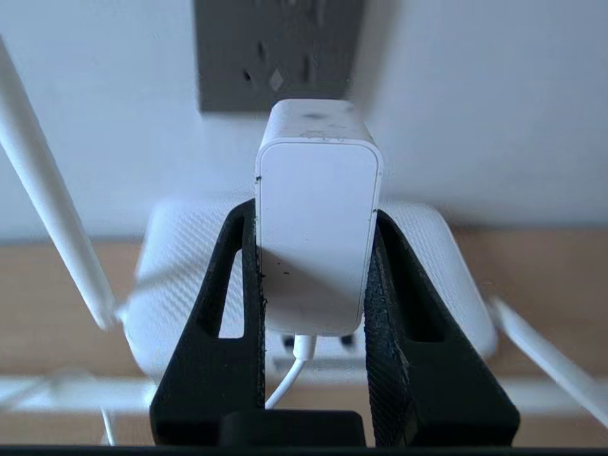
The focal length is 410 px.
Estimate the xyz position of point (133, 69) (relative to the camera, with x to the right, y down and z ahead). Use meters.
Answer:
(-0.094, -0.087, 0.220)

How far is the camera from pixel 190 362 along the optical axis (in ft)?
0.247

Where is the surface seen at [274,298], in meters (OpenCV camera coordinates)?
(-0.008, 0.020, 0.115)

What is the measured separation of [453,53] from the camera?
248 mm

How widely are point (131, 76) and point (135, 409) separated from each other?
186mm

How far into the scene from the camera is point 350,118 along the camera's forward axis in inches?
4.34

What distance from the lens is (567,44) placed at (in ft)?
0.817

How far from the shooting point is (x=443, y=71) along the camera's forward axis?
0.255 m

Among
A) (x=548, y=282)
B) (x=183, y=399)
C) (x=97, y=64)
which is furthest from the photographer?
(x=548, y=282)

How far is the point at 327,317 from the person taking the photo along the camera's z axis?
0.388 ft

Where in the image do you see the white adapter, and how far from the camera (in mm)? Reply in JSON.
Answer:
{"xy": [316, 235], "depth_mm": 105}

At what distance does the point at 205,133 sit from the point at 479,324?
199mm

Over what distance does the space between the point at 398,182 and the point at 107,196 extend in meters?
0.208

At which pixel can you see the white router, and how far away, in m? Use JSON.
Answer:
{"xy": [437, 253], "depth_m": 0.282}

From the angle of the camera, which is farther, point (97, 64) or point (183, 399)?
point (97, 64)

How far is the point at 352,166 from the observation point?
0.096 meters

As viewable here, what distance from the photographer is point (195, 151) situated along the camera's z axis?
0.262m

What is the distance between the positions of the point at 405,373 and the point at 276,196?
0.048m

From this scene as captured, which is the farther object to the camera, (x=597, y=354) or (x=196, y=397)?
(x=597, y=354)

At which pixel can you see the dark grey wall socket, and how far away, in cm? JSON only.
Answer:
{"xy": [279, 54], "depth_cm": 21.9}
